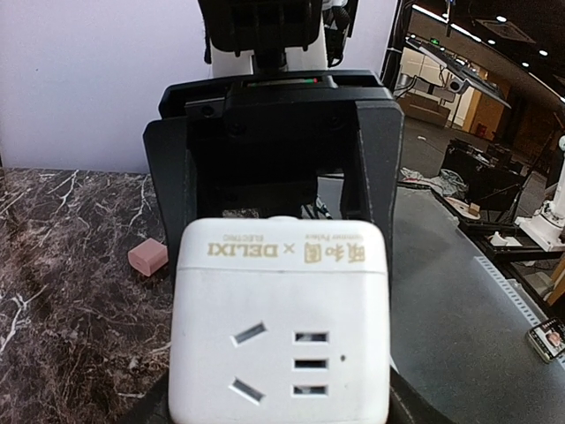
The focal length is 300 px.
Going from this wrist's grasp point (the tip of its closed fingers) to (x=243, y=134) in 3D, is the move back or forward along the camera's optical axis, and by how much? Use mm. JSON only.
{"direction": "forward", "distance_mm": 31}

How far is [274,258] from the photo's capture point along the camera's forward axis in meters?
0.074

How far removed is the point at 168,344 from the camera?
0.969 ft

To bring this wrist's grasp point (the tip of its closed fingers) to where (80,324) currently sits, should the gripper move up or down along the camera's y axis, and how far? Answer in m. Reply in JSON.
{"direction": "down", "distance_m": 0.074}

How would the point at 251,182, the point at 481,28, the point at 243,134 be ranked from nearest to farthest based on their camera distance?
the point at 243,134, the point at 251,182, the point at 481,28

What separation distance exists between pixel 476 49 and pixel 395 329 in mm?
6103

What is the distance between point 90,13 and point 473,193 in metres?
3.535

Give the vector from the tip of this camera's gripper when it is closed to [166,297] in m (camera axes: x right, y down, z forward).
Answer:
(-0.138, 0.051, 0.261)

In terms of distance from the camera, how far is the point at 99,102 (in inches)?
23.03

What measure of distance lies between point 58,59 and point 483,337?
0.993 meters

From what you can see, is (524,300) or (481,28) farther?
(481,28)

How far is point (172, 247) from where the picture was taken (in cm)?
9.9

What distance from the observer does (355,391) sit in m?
0.060

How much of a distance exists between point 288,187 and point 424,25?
578.4cm

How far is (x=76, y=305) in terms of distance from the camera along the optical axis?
0.996 feet

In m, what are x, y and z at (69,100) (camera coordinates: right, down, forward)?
(-0.484, -0.266, 0.565)

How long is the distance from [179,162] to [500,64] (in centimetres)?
654.9

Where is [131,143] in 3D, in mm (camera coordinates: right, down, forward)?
(-340, -165, 649)

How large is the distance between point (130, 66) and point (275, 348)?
2.251 feet

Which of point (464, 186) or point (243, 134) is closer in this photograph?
point (243, 134)

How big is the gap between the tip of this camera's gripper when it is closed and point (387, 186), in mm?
73

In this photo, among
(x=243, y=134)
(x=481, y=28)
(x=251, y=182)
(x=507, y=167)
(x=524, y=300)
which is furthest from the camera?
(x=481, y=28)

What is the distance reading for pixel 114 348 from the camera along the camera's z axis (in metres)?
0.271

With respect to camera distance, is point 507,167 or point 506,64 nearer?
point 507,167

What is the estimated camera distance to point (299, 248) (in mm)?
75

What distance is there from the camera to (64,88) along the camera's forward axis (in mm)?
548

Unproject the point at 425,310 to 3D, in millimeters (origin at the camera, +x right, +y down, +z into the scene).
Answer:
(226, 146, 403)
